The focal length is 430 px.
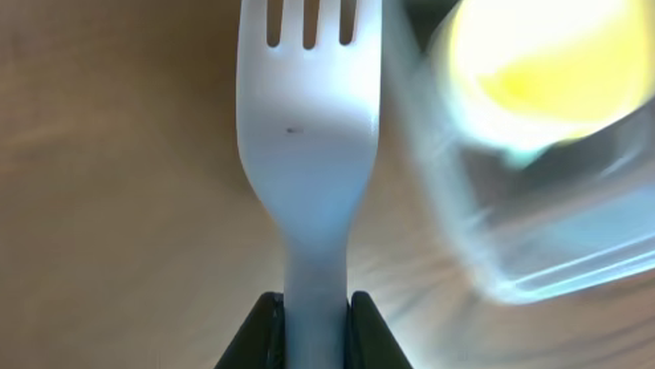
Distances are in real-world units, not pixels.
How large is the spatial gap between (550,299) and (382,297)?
0.381 feet

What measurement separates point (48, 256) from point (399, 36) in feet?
0.916

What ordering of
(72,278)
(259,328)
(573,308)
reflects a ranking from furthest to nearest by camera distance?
1. (573,308)
2. (72,278)
3. (259,328)

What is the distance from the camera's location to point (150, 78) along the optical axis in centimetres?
28.5

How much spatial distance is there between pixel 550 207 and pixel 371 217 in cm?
12.5

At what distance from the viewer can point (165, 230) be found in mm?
282

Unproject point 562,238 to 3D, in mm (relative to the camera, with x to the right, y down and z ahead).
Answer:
(162, 37, 305)

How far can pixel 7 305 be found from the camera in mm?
272

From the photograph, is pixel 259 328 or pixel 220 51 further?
pixel 220 51

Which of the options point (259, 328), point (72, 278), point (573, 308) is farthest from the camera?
point (573, 308)

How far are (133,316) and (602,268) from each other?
1.047 ft

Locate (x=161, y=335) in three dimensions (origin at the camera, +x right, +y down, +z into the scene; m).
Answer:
(-0.109, 0.098, 0.280)

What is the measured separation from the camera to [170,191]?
11.16 inches

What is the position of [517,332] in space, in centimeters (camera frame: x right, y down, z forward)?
(12.8, 9.9, 30.0)

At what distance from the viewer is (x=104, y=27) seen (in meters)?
0.284

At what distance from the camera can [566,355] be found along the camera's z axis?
30.3cm

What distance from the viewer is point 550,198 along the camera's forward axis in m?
0.305

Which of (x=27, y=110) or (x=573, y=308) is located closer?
(x=27, y=110)

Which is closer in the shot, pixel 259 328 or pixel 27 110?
pixel 259 328

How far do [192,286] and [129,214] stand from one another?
0.064 metres

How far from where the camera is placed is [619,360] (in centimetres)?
30.7

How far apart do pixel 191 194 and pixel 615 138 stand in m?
0.298

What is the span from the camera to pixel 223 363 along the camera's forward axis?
2.60 inches
